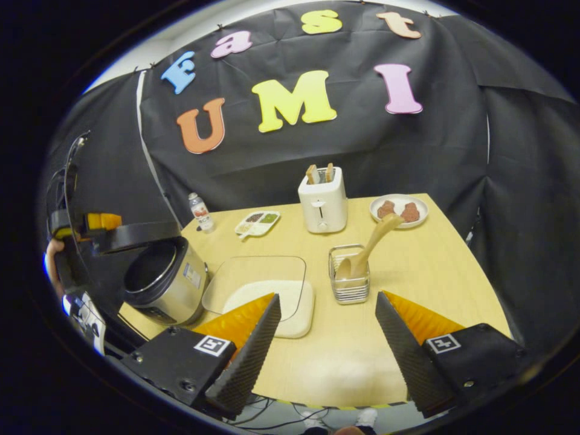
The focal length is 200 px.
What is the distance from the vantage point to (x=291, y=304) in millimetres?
372

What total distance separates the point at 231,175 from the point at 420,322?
0.99 meters

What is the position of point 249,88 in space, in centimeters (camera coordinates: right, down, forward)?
(-23.2, -69.0, 71.9)

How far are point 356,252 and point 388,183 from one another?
1.846 ft

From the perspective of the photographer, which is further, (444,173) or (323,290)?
(444,173)

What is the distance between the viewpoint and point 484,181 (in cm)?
56.8

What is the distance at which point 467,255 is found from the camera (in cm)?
32.1

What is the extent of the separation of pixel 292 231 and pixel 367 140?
0.52 meters

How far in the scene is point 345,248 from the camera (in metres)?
0.38

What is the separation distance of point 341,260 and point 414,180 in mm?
635

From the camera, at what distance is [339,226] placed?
558 millimetres

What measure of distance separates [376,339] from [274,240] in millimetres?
450

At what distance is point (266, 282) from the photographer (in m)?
0.46

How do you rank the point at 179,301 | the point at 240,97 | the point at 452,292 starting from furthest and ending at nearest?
1. the point at 240,97
2. the point at 179,301
3. the point at 452,292

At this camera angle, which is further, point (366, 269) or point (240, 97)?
point (240, 97)

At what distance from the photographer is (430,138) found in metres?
0.60

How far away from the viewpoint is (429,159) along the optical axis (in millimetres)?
647

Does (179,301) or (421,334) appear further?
(179,301)

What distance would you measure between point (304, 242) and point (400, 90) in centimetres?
79.1

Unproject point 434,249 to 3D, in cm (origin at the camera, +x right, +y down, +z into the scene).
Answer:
(35.6, 9.3, 38.5)

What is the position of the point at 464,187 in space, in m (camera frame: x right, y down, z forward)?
(0.810, -0.172, 0.632)

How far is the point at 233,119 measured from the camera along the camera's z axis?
80.4 cm

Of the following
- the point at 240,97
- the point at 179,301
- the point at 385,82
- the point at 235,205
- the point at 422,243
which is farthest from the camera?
the point at 235,205
